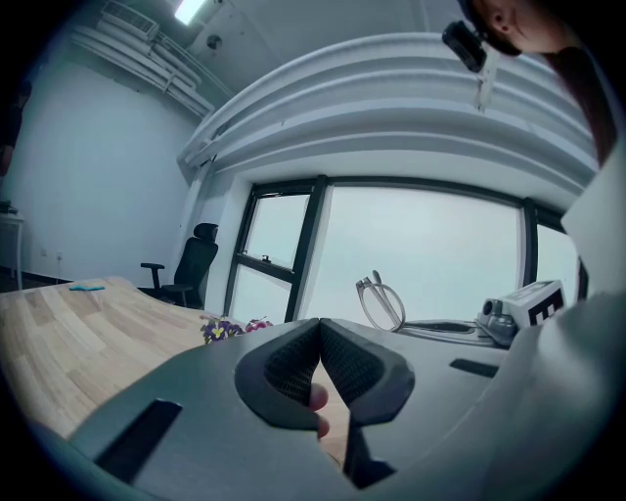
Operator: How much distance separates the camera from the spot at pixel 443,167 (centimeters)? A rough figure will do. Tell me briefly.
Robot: The range from the camera to the spot at pixel 443,167 is 67 centimeters.
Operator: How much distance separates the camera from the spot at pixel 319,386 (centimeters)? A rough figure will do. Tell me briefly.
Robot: The range from the camera to the spot at pixel 319,386 is 32 centimeters.
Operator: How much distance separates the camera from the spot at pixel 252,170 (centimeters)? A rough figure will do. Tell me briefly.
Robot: The range from the camera to the spot at pixel 252,170 is 128 centimeters.
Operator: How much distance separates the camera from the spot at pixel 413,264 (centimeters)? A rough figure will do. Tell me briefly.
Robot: The range from the camera to the spot at pixel 413,264 is 88 centimeters.
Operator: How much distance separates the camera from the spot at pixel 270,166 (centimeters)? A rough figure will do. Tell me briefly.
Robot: The range from the camera to the spot at pixel 270,166 is 117 centimeters.
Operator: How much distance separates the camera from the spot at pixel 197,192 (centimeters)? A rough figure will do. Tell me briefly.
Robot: The range from the camera to the spot at pixel 197,192 is 151 centimeters.
